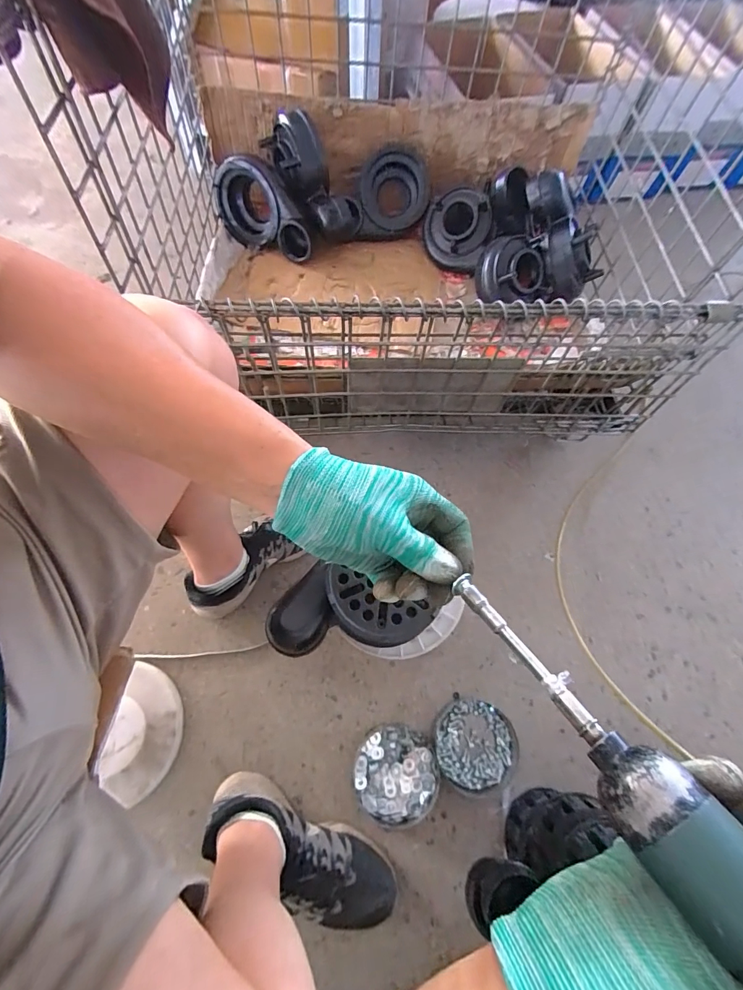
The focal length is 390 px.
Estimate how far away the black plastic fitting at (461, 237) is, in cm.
78.8
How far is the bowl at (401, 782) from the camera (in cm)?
62.2
